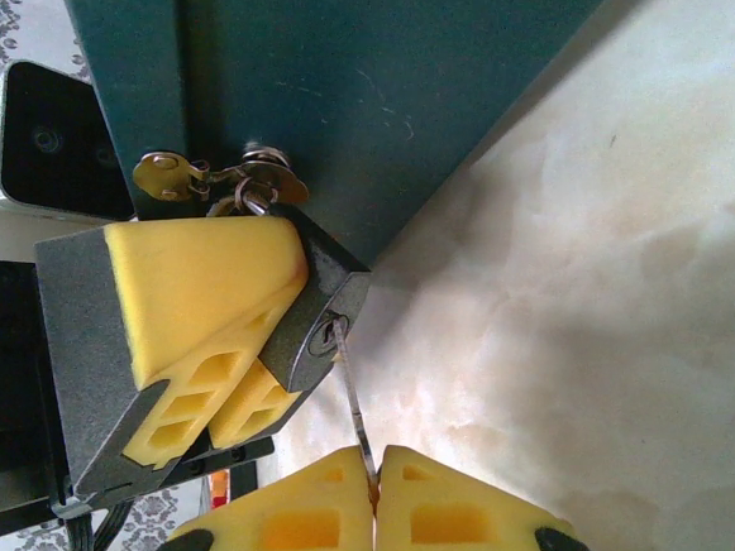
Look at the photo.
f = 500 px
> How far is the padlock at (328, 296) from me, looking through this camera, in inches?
Roughly 4.0 inches from the viewpoint.
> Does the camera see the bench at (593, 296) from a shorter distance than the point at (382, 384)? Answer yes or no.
yes
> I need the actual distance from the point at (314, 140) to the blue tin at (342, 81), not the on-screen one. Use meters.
Roughly 0.017 meters in a straight line.
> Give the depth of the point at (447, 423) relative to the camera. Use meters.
Roughly 0.126 meters from the viewpoint.
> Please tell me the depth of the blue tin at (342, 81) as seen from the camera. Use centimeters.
Around 8.9 centimeters.
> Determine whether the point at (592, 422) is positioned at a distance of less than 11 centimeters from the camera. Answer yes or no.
yes
